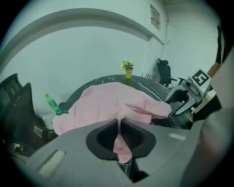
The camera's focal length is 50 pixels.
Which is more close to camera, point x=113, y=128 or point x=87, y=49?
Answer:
point x=113, y=128
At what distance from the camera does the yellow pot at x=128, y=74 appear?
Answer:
around 504 mm
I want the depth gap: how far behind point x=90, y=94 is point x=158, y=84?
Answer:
around 236 mm
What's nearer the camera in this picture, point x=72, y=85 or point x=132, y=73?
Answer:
point x=72, y=85
